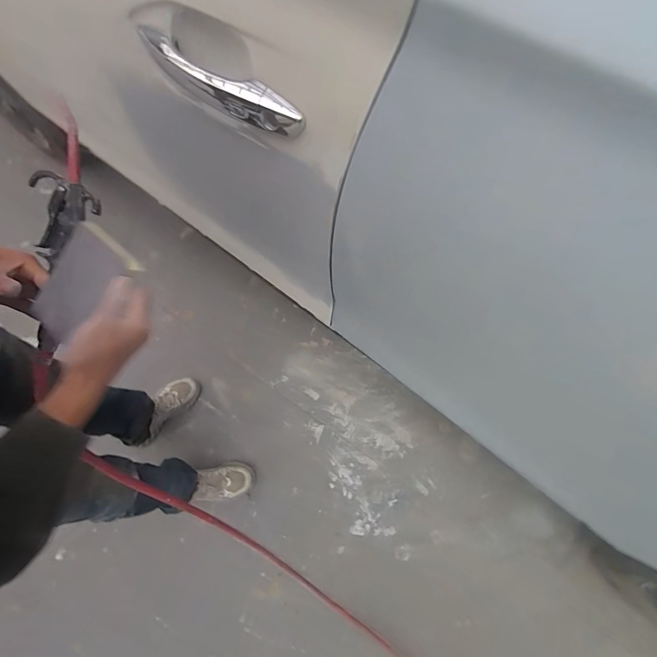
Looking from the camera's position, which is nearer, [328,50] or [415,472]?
[328,50]

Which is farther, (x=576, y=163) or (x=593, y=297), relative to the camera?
(x=593, y=297)

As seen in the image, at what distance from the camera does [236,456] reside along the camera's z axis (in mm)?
1139

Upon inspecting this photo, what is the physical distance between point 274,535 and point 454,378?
2.666 ft

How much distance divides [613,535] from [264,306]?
42.80 inches

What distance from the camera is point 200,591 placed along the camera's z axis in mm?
1038

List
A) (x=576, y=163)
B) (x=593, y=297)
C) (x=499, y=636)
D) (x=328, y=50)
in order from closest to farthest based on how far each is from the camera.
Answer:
(x=576, y=163), (x=328, y=50), (x=593, y=297), (x=499, y=636)

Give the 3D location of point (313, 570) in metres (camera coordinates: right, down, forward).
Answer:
(-0.044, 0.700, 1.062)

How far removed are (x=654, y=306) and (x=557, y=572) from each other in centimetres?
108.3

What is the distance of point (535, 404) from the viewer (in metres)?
0.531

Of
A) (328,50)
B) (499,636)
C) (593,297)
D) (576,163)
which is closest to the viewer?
(576,163)

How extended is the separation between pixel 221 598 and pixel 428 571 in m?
0.597

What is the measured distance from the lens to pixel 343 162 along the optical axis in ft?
1.220

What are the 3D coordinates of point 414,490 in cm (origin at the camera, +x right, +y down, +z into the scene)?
(26.0, 48.8, 111.0)

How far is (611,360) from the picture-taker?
0.408 meters

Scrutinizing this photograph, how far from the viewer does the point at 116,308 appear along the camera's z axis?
14.62 inches

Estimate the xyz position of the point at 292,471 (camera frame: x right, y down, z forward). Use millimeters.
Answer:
(-111, 443, 1135)

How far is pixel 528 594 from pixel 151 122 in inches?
56.81

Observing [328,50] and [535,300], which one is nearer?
[328,50]

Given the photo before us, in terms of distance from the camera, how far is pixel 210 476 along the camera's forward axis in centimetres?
104.8

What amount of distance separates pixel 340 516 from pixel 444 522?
1.001 ft

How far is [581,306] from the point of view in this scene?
0.379 m

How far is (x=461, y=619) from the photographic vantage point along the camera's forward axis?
1.040 metres
